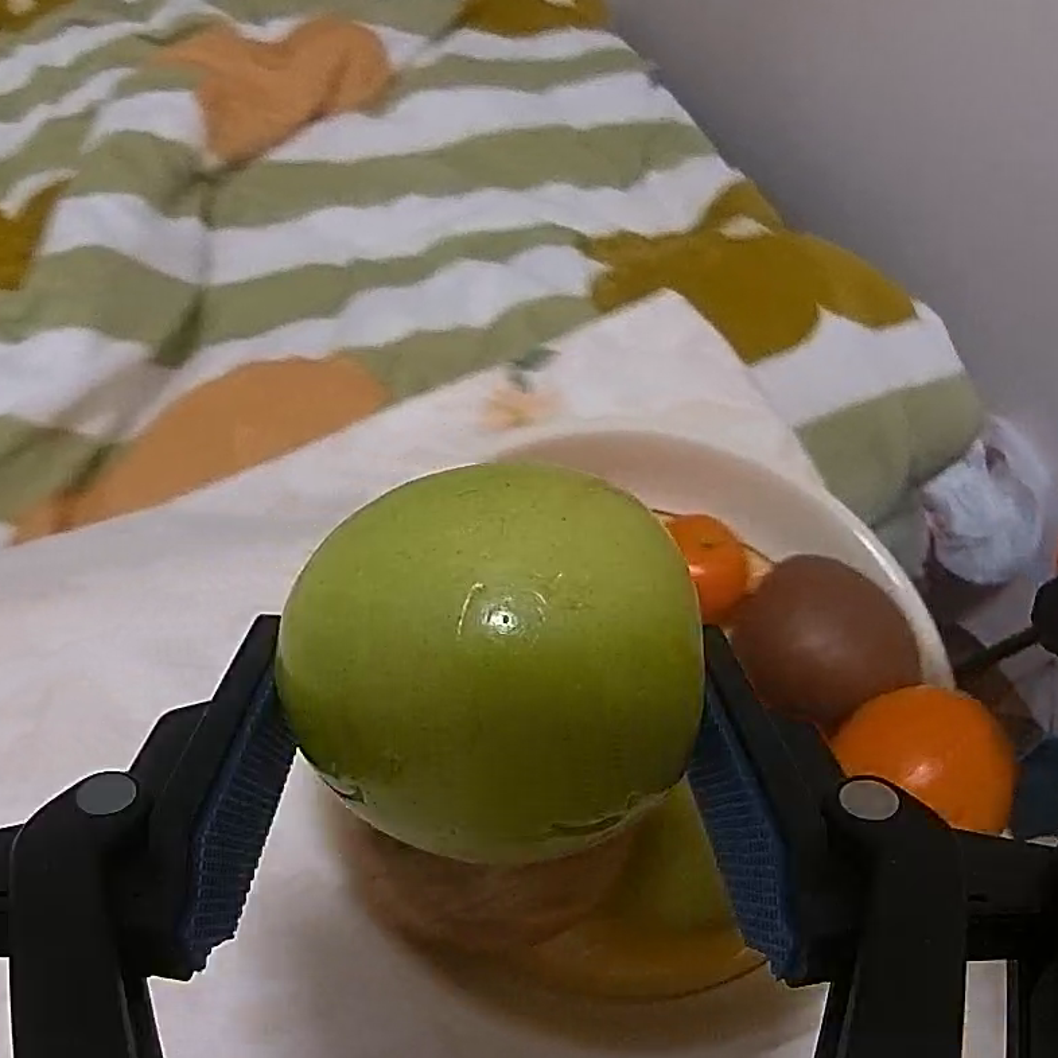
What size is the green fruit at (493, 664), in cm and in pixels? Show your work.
Physical size ≈ 4.9 cm
Opposite edges: (281, 698), (699, 632)
Size in pixels = √((699 − 281)² + (698 − 632)²) = 423 px
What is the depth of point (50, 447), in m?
0.434
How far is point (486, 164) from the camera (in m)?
0.697
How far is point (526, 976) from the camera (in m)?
0.187
